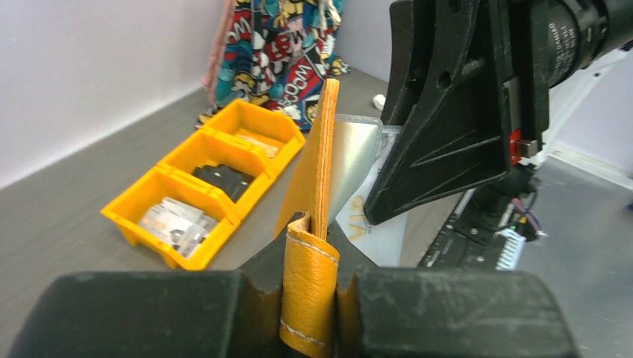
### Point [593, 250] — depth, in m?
0.588 m

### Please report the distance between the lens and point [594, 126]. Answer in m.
0.708 m

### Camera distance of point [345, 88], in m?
0.907 m

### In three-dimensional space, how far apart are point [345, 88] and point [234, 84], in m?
0.327 m

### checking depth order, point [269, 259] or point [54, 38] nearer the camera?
point [269, 259]

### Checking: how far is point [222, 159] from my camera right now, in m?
0.661 m

